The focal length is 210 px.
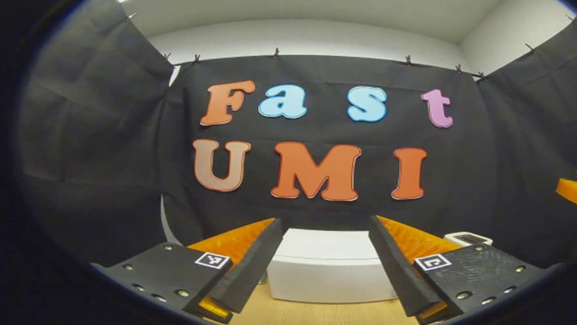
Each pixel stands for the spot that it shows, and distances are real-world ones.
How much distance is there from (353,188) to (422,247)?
78.2cm

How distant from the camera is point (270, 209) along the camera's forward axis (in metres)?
0.90

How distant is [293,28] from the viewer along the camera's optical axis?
1.54 metres

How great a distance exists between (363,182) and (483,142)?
0.74 m

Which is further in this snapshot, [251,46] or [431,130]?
[251,46]

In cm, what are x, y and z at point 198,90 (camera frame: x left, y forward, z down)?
(53.1, 103.3, -44.1)

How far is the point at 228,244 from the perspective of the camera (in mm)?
109

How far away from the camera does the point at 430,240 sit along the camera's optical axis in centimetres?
9.1

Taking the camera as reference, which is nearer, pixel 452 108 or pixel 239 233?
pixel 239 233

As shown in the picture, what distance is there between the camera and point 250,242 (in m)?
0.11

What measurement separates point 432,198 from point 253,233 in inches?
37.50

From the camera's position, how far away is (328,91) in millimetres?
891

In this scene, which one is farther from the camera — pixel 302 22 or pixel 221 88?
pixel 302 22

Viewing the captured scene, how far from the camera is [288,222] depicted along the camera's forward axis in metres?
0.88

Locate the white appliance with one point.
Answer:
(467,238)

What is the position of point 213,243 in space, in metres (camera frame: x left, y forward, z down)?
(0.046, 0.108, 0.055)

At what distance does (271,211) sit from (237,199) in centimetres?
16.9

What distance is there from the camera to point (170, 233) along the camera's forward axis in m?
0.99

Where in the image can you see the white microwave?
(326, 273)
